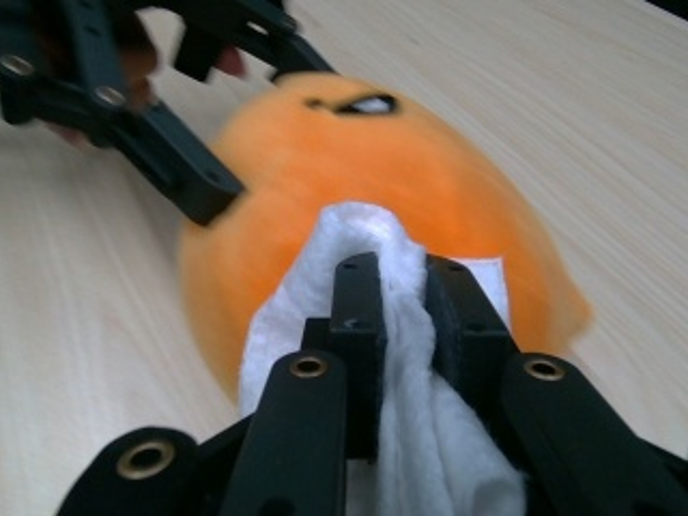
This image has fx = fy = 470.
Prompt: How far away does the wipe @ (x=413, y=428) sit from the point where this was shot in cm?
Response: Around 6.9 centimetres.

Prompt: Quick one: depth of pixel (x=349, y=312) in cm?
Response: Around 7.7 centimetres.

Prompt: Need depth of pixel (x=467, y=431) from the camera. [cm]
Response: Around 6.6 centimetres.

Prompt: Assess if pixel (x=381, y=426) is at a larger distance from the camera than pixel (x=216, y=319). (Y/N)
Response: N.

Prompt: Measure how far pixel (x=467, y=431) and the wipe @ (x=413, y=428) are from each other. [cm]
Response: Around 0.8 centimetres.

